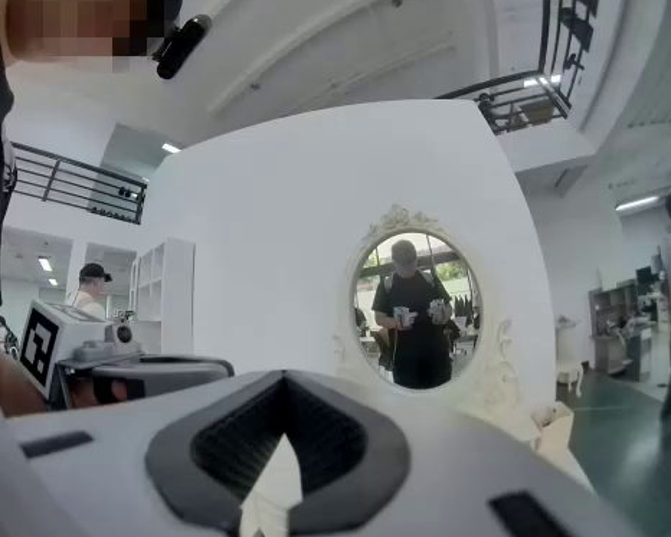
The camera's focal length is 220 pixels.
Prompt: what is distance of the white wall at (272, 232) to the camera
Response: It's roughly 1094 millimetres from the lens.

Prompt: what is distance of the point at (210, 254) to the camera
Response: It's roughly 1322 millimetres from the lens.

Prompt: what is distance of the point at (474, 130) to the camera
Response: It's roughly 751 millimetres from the lens.

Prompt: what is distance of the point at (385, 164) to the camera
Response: It's roughly 879 millimetres from the lens.

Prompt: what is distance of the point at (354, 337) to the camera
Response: It's roughly 822 millimetres from the lens.

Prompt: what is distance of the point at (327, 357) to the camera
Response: It's roughly 855 millimetres from the lens.

